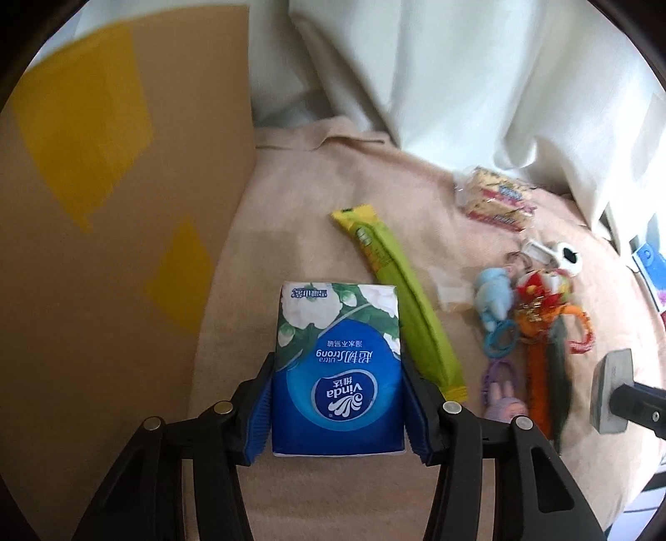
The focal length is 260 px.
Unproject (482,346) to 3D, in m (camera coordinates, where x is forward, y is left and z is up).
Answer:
(0.154, -0.102, -0.041)

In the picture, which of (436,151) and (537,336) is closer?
(537,336)

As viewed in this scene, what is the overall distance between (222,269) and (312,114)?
0.179 metres

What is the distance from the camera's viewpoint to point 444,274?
178 mm

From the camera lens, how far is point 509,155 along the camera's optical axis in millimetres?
239

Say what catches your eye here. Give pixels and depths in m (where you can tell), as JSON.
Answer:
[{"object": "cardboard box", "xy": [104, 249]}, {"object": "blue Vinda tissue pack", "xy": [337, 333], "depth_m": 0.103}, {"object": "lime snack bar", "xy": [418, 314], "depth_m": 0.143}]

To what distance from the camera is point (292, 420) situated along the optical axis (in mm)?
89

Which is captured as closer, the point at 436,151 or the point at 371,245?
the point at 371,245

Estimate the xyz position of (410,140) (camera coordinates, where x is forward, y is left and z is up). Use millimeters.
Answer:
(243, -83, 163)

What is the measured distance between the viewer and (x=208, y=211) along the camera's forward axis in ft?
0.470

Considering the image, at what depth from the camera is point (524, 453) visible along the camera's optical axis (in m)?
0.047

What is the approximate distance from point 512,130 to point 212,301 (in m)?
0.357

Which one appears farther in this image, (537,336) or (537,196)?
(537,196)

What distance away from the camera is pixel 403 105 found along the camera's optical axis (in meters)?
0.212

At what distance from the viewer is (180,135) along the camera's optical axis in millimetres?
94

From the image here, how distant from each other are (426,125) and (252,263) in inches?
9.49

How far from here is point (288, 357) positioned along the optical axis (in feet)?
0.329

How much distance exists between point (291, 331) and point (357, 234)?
0.310 feet
